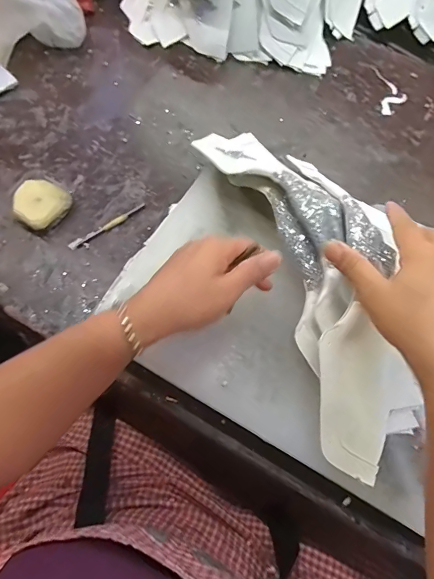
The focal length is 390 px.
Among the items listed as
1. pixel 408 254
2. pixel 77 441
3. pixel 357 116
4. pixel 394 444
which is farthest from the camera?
pixel 357 116

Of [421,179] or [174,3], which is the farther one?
[174,3]

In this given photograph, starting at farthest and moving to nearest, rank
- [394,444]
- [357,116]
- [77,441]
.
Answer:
1. [357,116]
2. [77,441]
3. [394,444]

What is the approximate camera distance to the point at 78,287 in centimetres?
44.8

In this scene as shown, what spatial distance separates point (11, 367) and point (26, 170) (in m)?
0.325

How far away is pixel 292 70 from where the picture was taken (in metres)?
0.618

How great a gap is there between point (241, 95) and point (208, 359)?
0.424 meters

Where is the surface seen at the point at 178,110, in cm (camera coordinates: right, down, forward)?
(-5.7, -26.3, 56.6)

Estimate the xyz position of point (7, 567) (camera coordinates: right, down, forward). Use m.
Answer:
(-0.135, 0.179, 0.248)

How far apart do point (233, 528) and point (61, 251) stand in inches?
15.54

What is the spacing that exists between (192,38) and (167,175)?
268mm

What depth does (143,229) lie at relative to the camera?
1.587 ft

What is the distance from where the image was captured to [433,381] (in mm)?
255

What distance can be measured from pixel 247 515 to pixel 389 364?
12.06 inches

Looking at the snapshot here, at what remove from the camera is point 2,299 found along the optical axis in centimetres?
43.8

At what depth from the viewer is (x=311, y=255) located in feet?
1.216

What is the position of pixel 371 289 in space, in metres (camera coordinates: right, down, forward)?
(0.117, 0.000, 0.292)

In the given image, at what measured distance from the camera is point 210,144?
46.6 cm

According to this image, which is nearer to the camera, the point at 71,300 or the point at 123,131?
the point at 71,300

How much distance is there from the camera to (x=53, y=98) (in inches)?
22.44

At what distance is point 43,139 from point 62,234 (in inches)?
6.32

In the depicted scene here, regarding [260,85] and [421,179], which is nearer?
[421,179]

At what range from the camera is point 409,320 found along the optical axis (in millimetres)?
268
